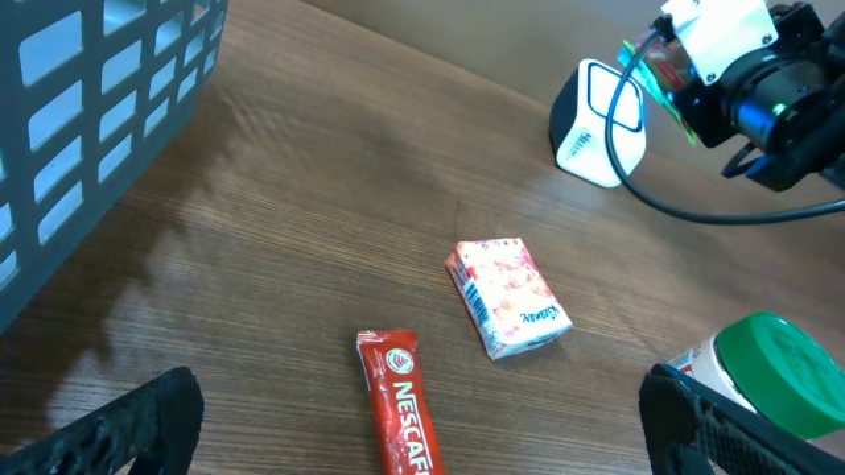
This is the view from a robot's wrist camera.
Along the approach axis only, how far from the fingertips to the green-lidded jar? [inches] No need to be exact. 4 inches from the fingertips.
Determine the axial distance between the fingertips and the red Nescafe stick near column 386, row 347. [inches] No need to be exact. Something like 4 inches.
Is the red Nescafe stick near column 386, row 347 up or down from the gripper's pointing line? You'd move down.
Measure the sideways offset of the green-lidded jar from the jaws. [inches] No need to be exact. It's 7 inches to the right.
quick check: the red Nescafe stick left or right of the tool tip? Looks like left.
